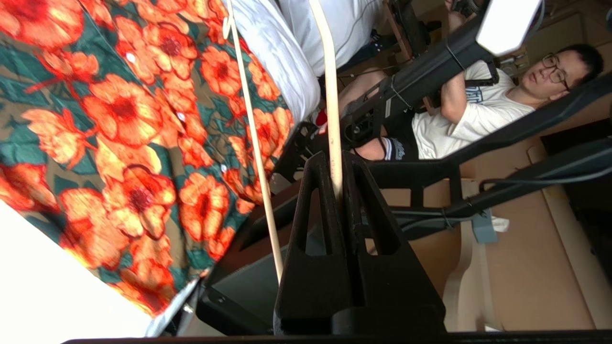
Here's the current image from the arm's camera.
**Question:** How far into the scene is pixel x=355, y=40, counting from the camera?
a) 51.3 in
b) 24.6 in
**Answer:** a) 51.3 in

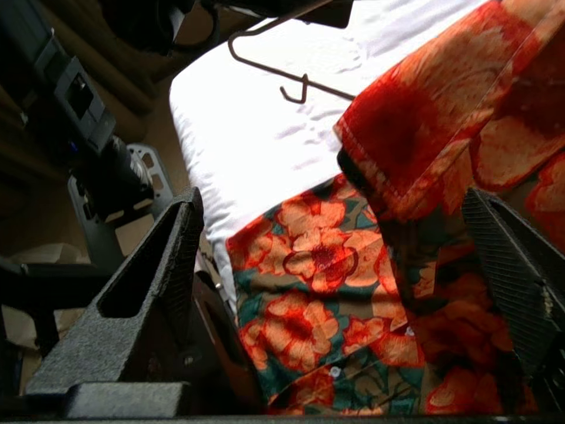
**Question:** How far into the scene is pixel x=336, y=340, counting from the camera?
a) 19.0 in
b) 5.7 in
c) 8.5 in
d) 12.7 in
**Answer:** a) 19.0 in

